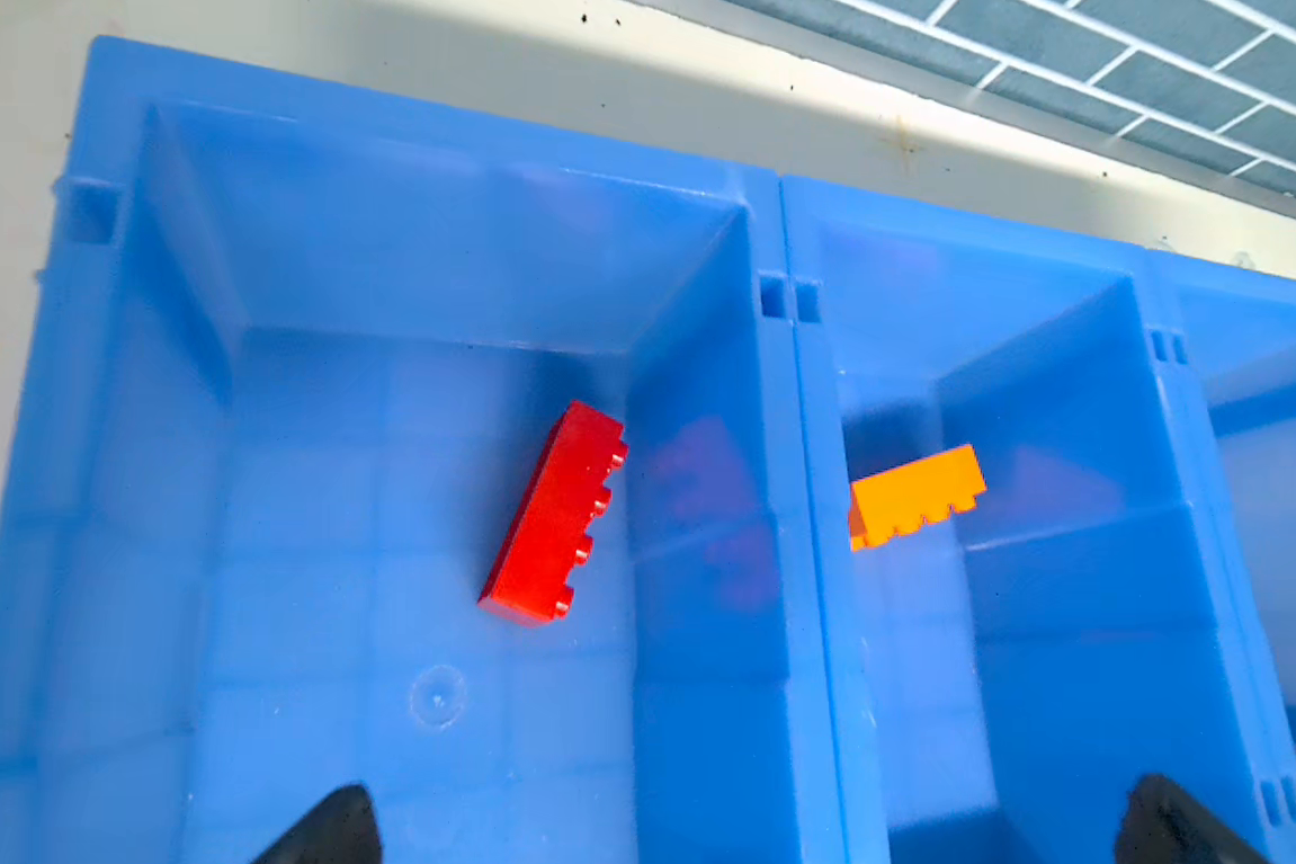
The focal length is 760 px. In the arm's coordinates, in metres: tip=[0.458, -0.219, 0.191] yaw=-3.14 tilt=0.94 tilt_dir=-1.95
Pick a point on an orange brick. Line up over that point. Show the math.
Orange brick: pixel (917, 495)
Going straight down, the gripper lands at: (502, 725)
Error right in the picture ~ 0.141 m
Error up in the picture ~ 0.075 m
Picture right, in the arm's axes = (cos(yaw), sin(yaw)) = (cos(-3.14), sin(-3.14)) = (-1.000, -0.002)
Picture up, in the arm's axes = (-sin(yaw), cos(yaw)) = (0.002, -1.000)
Move = error right * picture right + error up * picture up = 0.141 * (-1.000, -0.002) + 0.075 * (0.002, -1.000) = (-0.141, -0.075) m
Target = tip + move = (0.458, -0.219) + (-0.141, -0.075) = (0.317, -0.294) m
Length of the move = sqrt((-0.141)**2 + (-0.075)**2) = 0.160 m
Already lined up (within 0.02 m)? 0.160 >= 0.02, so no
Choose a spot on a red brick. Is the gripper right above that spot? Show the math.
Red brick: pixel (556, 514)
Going straight down, the gripper lands at: (502, 725)
Error right in the picture ~ 0.004 m
Error up in the picture ~ 0.057 m
Picture right, in the arm's axes = (cos(yaw), sin(yaw)) = (cos(-3.14), sin(-3.14)) = (-1.000, -0.002)
Picture up, in the arm's axes = (-sin(yaw), cos(yaw)) = (0.002, -1.000)
Move = error right * picture right + error up * picture up = 0.004 * (-1.000, -0.002) + 0.057 * (0.002, -1.000) = (-0.004, -0.057) m
Target = tip + move = (0.458, -0.219) + (-0.004, -0.057) = (0.454, -0.276) m
Length of the move = sqrt((-0.004)**2 + (-0.057)**2) = 0.057 m
Lined up (within 0.02 m)? 0.057 >= 0.02, so no
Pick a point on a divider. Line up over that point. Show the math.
Divider: pixel (793, 573)
Going straight down, the gripper lands at: (502, 725)
Error right in the picture ~ 0.042 m
Error up in the picture ~ 0.033 m
Picture right, in the arm's axes = (cos(yaw), sin(yaw)) = (cos(-3.14), sin(-3.14)) = (-1.000, -0.002)
Picture up, in the arm's axes = (-sin(yaw), cos(yaw)) = (0.002, -1.000)
Move = error right * picture right + error up * picture up = 0.042 * (-1.000, -0.002) + 0.033 * (0.002, -1.000) = (-0.042, -0.033) m
Target = tip + move = (0.458, -0.219) + (-0.042, -0.033) = (0.416, -0.252) m
Length of the move = sqrt((-0.042)**2 + (-0.033)**2) = 0.053 m
Already lined up (within 0.02 m)? 0.053 >= 0.02, so no
